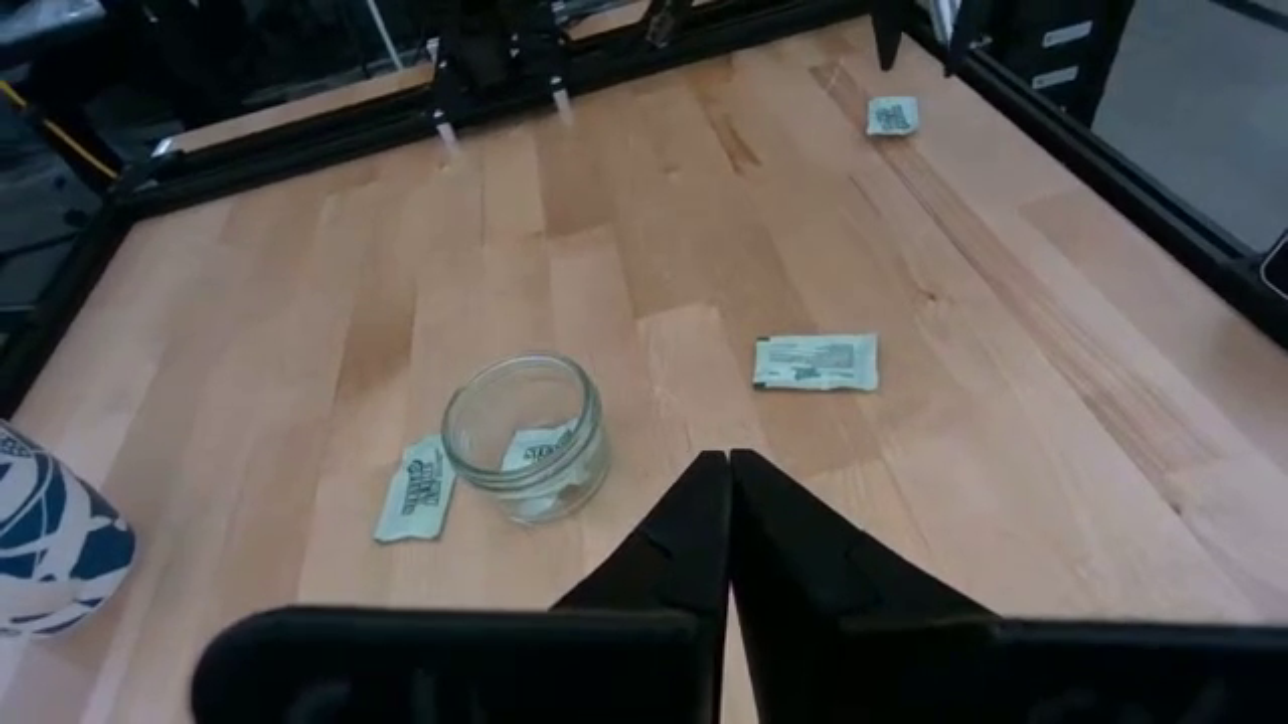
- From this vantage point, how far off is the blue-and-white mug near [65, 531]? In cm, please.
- 30.0 cm
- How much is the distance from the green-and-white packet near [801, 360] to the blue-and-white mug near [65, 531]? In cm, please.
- 36.1 cm
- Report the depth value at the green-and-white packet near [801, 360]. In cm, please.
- 33.7 cm
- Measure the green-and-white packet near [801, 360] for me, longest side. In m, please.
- 0.061 m
